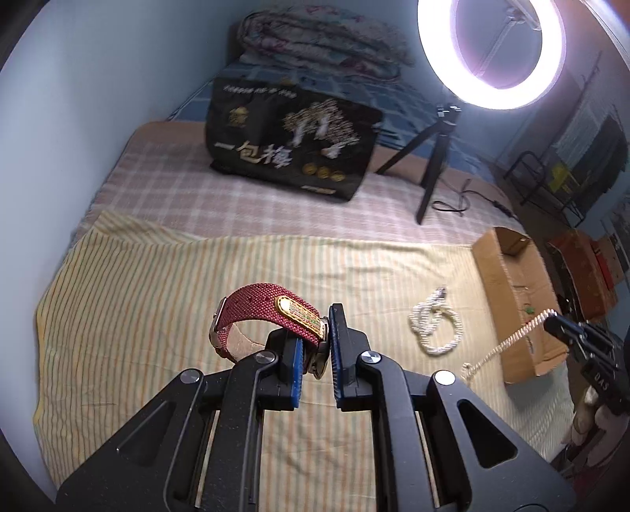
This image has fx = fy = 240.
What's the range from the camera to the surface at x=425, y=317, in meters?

I'd estimate 0.279 meters.

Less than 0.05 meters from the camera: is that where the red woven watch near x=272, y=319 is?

no

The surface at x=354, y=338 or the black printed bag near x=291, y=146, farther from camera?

The more distant is the black printed bag near x=291, y=146.

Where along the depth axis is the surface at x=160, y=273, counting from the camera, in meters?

0.229 meters or so.

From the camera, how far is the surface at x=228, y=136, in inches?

Approximately 11.6 inches.

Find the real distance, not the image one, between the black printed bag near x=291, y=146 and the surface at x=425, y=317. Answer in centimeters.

They're about 28.4 centimeters apart.

